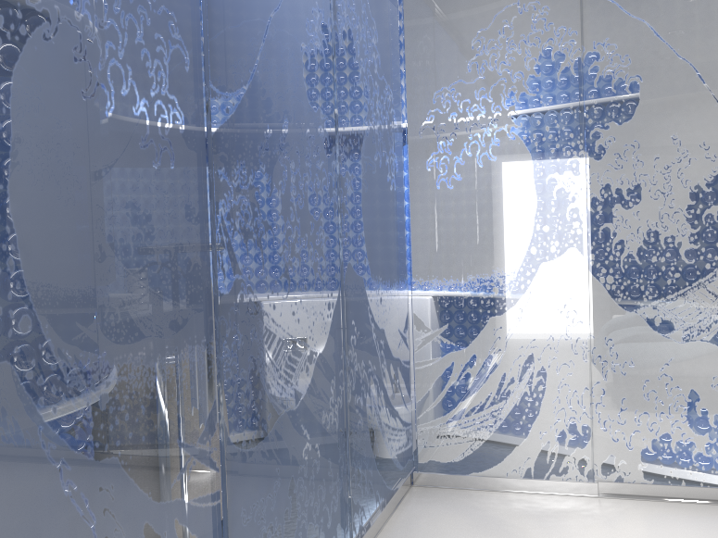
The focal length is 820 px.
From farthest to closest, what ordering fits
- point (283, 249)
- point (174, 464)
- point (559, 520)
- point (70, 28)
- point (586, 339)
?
1. point (586, 339)
2. point (559, 520)
3. point (283, 249)
4. point (174, 464)
5. point (70, 28)

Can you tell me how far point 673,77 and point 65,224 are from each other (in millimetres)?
3109

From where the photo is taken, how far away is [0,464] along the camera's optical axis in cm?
147

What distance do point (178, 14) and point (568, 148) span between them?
2.38 metres

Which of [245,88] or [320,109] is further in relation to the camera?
[320,109]

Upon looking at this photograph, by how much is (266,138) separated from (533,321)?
1995 millimetres

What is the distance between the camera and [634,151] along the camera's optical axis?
390 cm

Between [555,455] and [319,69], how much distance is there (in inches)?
88.3

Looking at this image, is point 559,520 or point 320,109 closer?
point 320,109

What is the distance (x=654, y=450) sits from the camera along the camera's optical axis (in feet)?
13.0

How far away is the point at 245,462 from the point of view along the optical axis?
2.40 meters

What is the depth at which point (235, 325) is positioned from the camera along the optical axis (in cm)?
235

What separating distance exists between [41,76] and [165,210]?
1.70ft

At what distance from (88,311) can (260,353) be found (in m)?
0.86

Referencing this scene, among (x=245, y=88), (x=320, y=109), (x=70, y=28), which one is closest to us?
(x=70, y=28)

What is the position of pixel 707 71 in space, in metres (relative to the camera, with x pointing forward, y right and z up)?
(3.79, 1.61, 0.91)

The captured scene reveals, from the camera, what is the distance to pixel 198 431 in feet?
7.15

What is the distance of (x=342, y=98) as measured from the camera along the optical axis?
3.27 metres

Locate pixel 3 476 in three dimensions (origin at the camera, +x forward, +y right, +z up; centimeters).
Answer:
(147, -64, -37)

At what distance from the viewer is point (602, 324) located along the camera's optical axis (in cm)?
400

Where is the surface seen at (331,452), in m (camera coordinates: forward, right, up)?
(3.14, -0.11, -0.70)

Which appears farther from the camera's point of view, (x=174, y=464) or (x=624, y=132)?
(x=624, y=132)

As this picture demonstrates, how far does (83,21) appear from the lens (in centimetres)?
172
